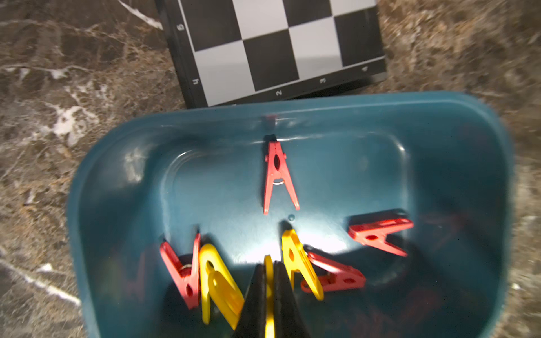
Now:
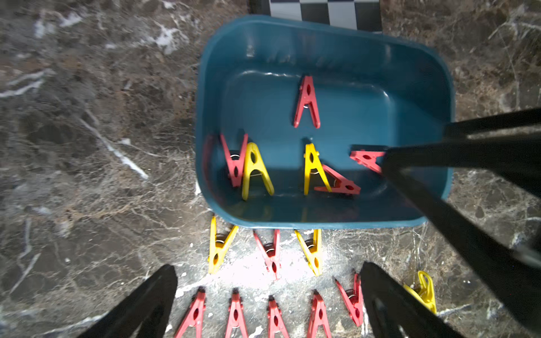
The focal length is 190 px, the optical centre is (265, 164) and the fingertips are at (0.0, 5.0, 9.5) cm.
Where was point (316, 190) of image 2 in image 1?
[304, 291]
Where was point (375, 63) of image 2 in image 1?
[375, 117]
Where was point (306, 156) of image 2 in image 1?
[285, 253]
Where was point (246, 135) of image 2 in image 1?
[198, 237]
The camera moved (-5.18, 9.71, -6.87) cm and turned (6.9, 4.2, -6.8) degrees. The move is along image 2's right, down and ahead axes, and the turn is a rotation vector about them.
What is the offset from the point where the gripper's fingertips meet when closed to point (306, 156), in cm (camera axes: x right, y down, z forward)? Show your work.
Same point in image 1: (285, 253)
Lens distortion: small
Corrected for the turn = (285, 253) rotated by (-6.9, -4.2, 6.8) degrees = (259, 283)
Parallax in y = 283 − 156 = 127 px
Pixels from centre = 283 − 164 = 119 px
Depth = (focal length × move down − pixels from centre × move ahead) / parallax = (190 × 9.71 − 119 × (-6.87)) / 127 = (1844.9 − (-817.53)) / 127 = 2662.43 / 127 = 21.0 cm
Right of the camera = (x − centre x) × depth / focal length = (306 − 265) × 21.0 / 190 = 4.5 cm
Down from the camera = (y − centre y) × depth / focal length = (156 − 164) × 21.0 / 190 = -0.9 cm
Offset = (right, down, depth) − fingertips = (4.5, -0.9, 21.0) − (0.0, 5.0, 9.5) = (4.5, -5.9, 11.5) cm
Is that point where the fingertips would close? no
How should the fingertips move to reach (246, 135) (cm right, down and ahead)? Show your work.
Same point in image 1: (198, 237)
Lens distortion: small
Corrected for the turn = (198, 237) rotated by (-6.9, -4.2, 6.8) degrees = (167, 257)
Parallax in y = 257 − 135 = 122 px
Pixels from centre = 257 − 164 = 93 px
Depth = (focal length × move down − pixels from centre × move ahead) / parallax = (190 × 9.71 − 93 × (-6.87)) / 122 = (1844.9 − (-638.91)) / 122 = 2483.81 / 122 = 20.4 cm
Right of the camera ≈ -2.0 cm
Down from the camera ≈ -2.9 cm
Offset = (right, down, depth) − fingertips = (-2.0, -2.9, 20.4) − (0.0, 5.0, 9.5) = (-2.0, -7.9, 10.9) cm
Is that point where the fingertips would close? no
